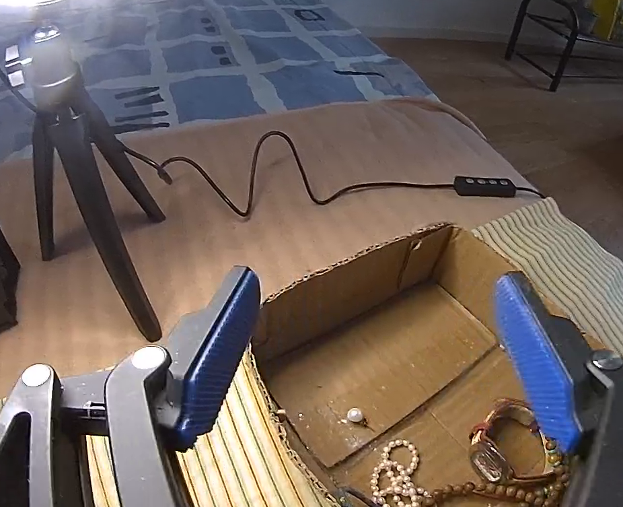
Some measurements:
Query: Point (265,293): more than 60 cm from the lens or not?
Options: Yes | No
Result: No
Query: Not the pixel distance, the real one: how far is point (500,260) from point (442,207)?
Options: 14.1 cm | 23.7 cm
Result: 14.1 cm
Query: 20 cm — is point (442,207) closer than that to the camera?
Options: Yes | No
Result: No
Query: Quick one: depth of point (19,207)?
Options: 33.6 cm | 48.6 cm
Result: 33.6 cm
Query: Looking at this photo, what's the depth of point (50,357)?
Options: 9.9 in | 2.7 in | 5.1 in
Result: 9.9 in
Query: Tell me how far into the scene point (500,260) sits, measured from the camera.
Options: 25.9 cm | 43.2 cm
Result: 25.9 cm
